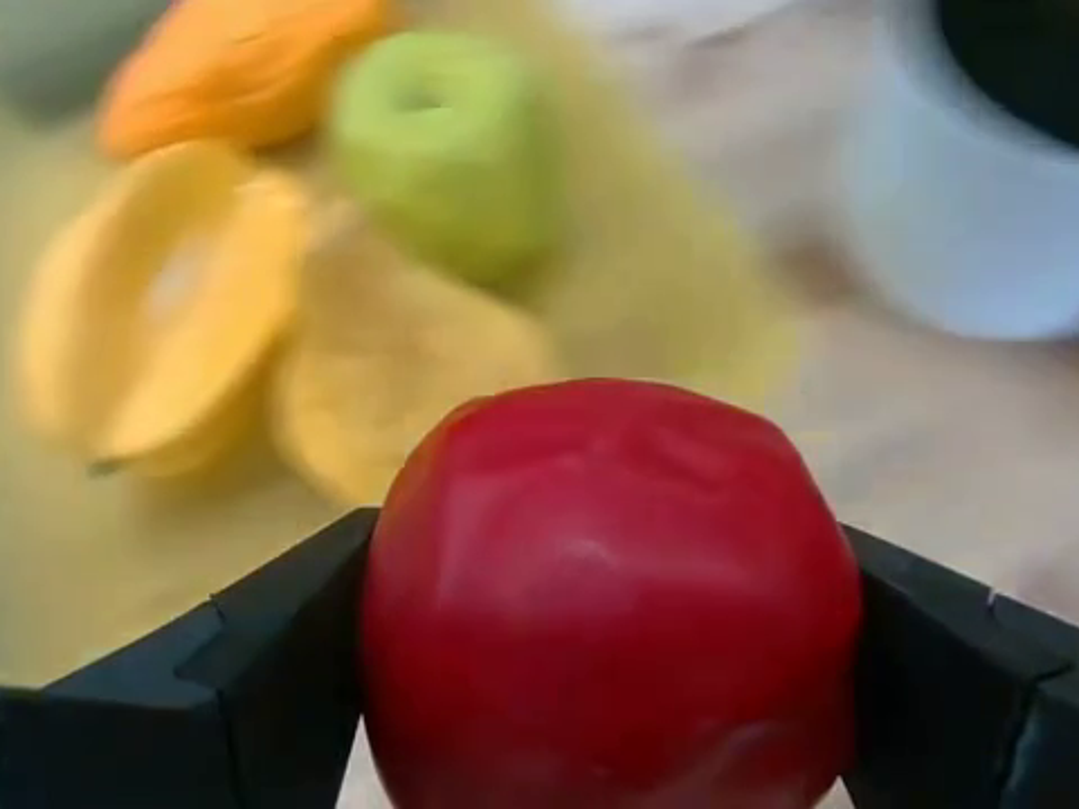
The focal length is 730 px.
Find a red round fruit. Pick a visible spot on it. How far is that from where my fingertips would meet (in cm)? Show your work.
Where the fingertips would meet: pixel (584, 538), depth ≈ 11.0 cm
Red round fruit: pixel (614, 594), depth ≈ 6.8 cm
Ahead = object depth − fingertip depth = 6.8 − 11.0 = -4.2 cm
Right of the fingertips ≈ -0.1 cm
Down from the fingertips ≈ -0.2 cm
Distance = √(ahead² + right² + down²) = √((-4.2)² + (-0.1)² + (-0.2)²) = 4.2 cm
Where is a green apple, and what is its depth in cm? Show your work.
Location: (446, 138)
Edges: (337, 171), (553, 144)
Apparent size = √((553 − 337)² + (171 − 144)²) = 218 px
Physical size ≈ 6.2 cm
Distance from the camera = focal length × physical size / apparent size = 730 × 6.2 / 218 = 20.8 cm
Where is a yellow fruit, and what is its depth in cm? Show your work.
Location: (140, 360)
Edges: (85, 459), (231, 150)
Apparent size = √((231 − 85)² + (459 − 150)²) = 342 px
Physical size ≈ 10.1 cm
Distance from the camera = focal length × physical size / apparent size = 730 × 10.1 / 342 = 21.6 cm
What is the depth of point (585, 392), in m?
0.088
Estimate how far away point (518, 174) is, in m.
0.203
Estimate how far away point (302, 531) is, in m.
0.218
